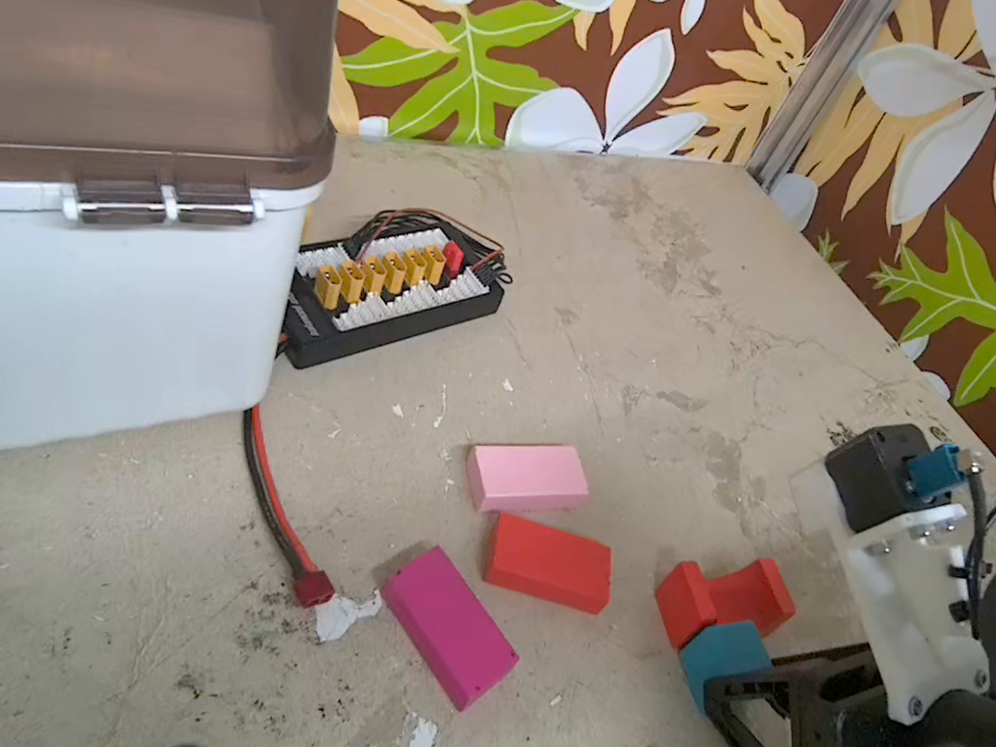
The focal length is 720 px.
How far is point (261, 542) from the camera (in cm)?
31.0
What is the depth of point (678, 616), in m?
0.356
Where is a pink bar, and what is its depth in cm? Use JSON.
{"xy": [461, 644], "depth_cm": 30.2}
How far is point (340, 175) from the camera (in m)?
0.493
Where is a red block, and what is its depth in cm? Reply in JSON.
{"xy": [547, 563], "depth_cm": 34.4}
